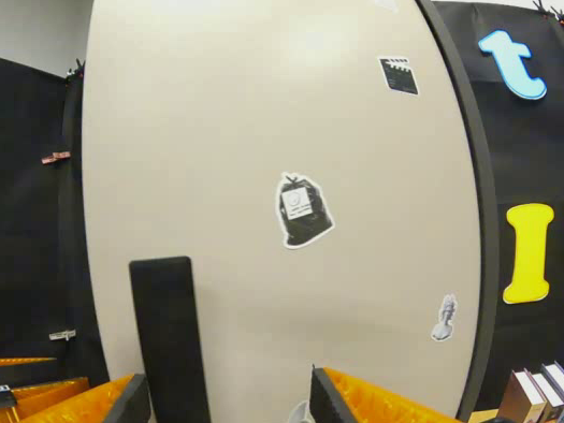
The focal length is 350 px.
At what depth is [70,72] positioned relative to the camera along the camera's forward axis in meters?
1.150

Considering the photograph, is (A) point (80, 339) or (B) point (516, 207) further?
(A) point (80, 339)

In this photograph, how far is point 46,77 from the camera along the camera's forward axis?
1.040m

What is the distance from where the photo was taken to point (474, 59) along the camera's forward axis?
812 mm

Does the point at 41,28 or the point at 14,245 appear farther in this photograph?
the point at 41,28

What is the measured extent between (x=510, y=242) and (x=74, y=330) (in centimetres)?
135.7

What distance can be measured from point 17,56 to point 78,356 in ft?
4.914

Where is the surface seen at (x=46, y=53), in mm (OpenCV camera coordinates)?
(-1093, -904, 1219)

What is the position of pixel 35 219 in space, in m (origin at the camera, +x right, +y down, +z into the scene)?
(-0.790, 0.025, 0.912)

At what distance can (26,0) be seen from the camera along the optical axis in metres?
1.109

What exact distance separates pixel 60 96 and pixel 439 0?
1.443 m

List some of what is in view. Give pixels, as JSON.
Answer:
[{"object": "pale cabinet door", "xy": [275, 149]}]

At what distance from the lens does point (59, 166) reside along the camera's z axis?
3.373 feet

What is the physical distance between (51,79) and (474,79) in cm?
148.6

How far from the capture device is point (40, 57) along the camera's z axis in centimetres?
118.3

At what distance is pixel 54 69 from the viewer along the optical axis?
3.845ft

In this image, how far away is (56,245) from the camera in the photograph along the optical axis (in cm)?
97.1

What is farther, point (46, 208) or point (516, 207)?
point (46, 208)
